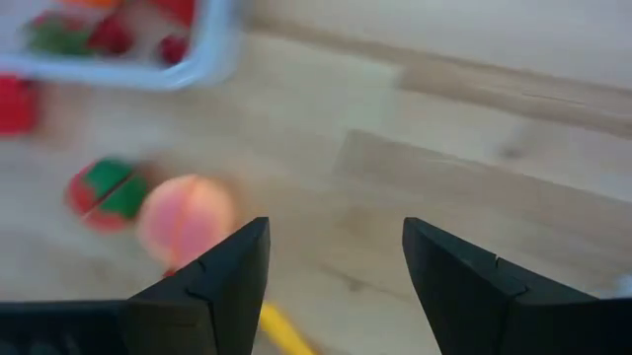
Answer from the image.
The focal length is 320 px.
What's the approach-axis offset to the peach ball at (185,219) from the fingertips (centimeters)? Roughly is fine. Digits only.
5
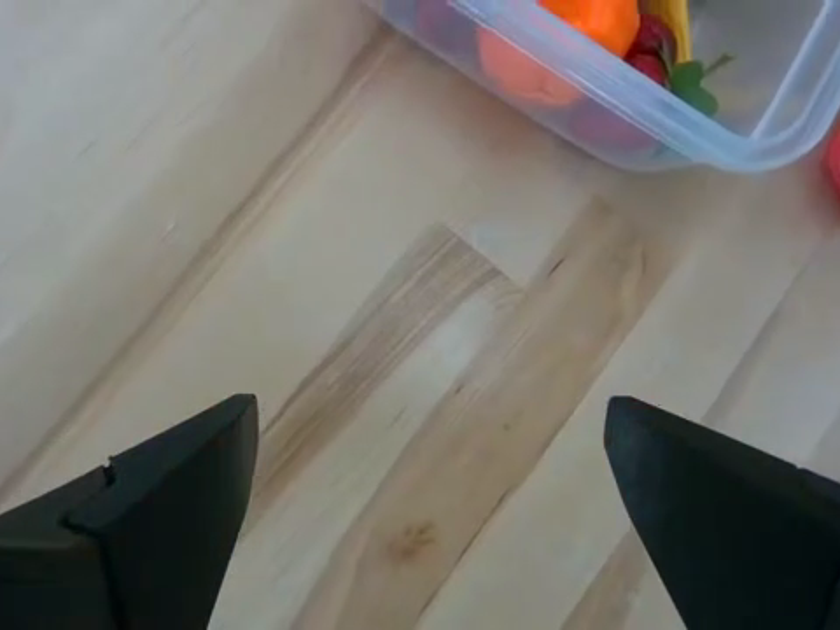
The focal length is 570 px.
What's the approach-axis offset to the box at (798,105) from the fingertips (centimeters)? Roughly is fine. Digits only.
8
